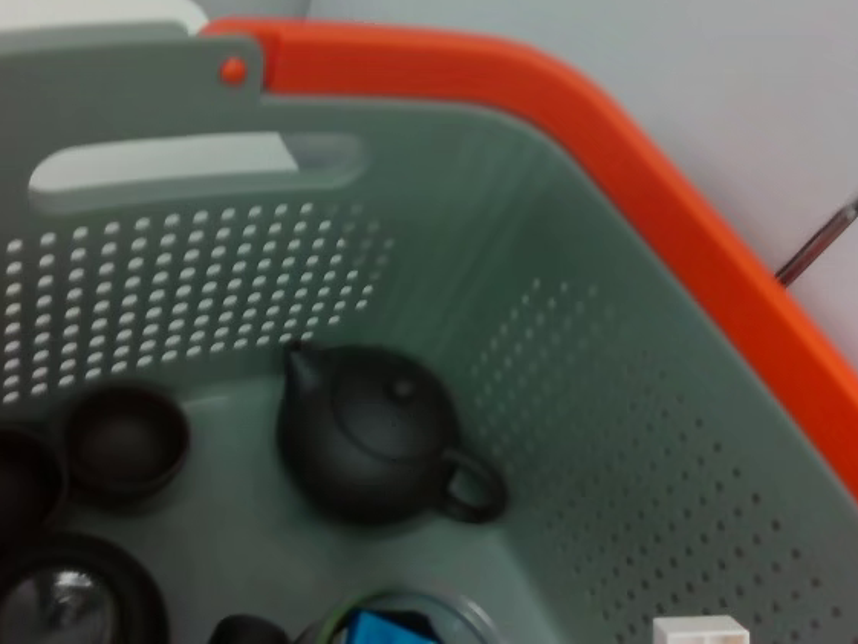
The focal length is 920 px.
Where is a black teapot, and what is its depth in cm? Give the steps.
Pixel: (367, 422)
Opposite edges: (389, 522), (397, 354)
Size in pixels = √((397 − 389)² + (522 − 354)²) = 168 px
Actual size ≈ 7.2 cm
Distance = focal length × actual size ÷ size in pixels = 920 × 7.2 ÷ 168 = 39.4 cm
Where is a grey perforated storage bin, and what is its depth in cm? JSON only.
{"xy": [456, 239], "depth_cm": 38.7}
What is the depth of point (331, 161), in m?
0.351
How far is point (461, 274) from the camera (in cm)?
39.9
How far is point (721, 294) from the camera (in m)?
0.305
